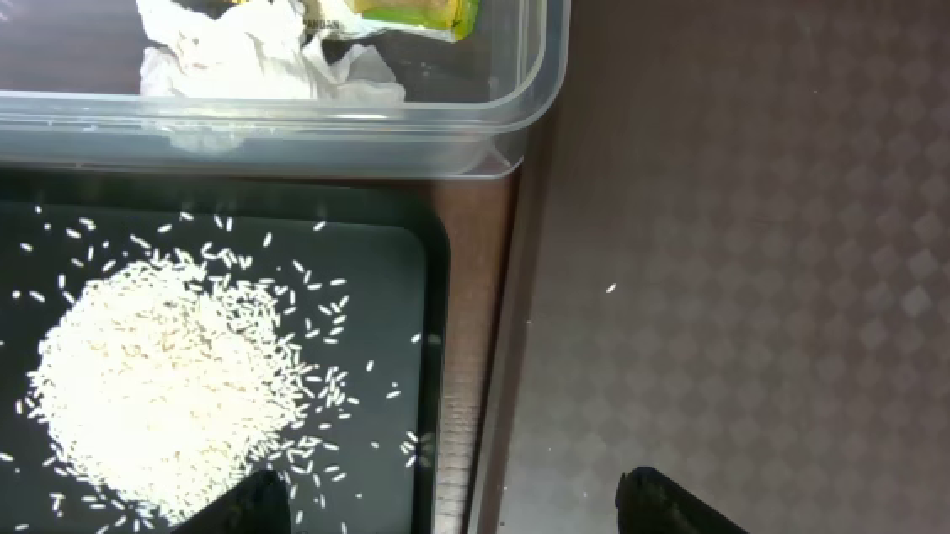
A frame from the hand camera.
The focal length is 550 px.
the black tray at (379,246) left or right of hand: Left.
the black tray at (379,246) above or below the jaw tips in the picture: Above.
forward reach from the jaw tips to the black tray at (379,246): 167mm.
